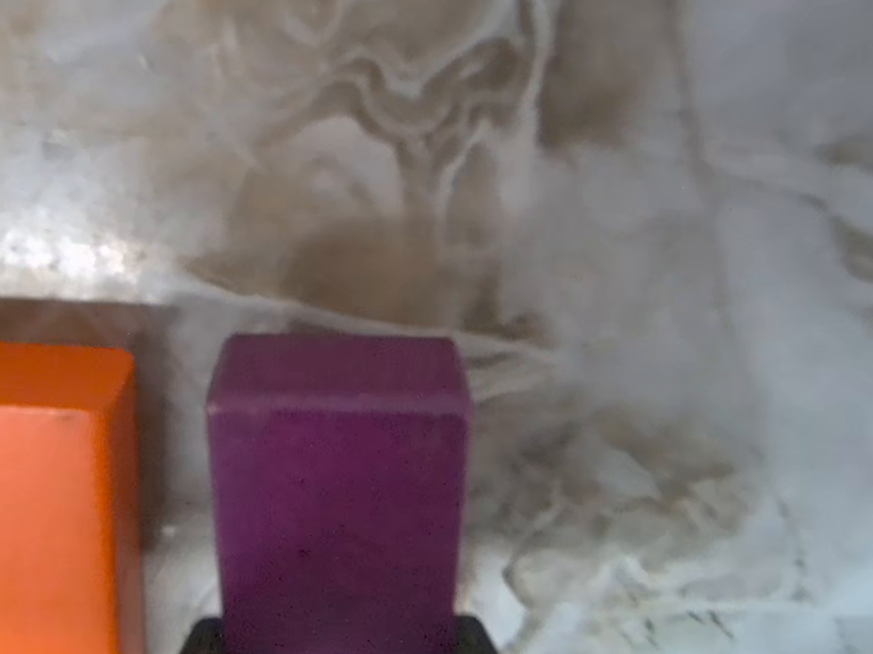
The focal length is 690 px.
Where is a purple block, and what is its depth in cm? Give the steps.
Pixel: (335, 416)
Edge pixels: (219, 556), (457, 558)
Apparent size = sqrt((457 - 219)**2 + (558 - 556)**2) = 238 px
Actual size ~ 2.8 cm
Distance from the camera = focal length * actual size / apparent size = 690 * 2.8 / 238 = 8.1 cm
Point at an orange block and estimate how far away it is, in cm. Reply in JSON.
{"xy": [0, 421], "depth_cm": 8.6}
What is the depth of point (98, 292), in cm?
9.6
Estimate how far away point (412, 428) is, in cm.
7.4
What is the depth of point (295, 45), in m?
0.085
